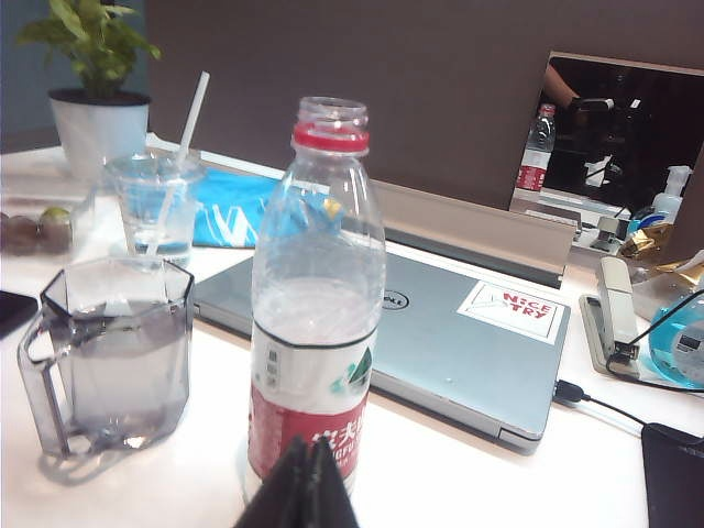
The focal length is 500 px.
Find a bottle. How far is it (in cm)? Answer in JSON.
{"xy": [319, 275], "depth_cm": 20.8}
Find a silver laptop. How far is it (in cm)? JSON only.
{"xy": [468, 351], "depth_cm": 42.0}
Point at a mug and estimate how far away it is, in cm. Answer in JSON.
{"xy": [106, 343], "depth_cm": 26.4}
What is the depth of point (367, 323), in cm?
22.9
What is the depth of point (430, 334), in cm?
43.5
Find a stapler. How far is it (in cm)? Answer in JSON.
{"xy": [607, 314], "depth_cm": 48.9}
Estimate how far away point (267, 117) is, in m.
0.863
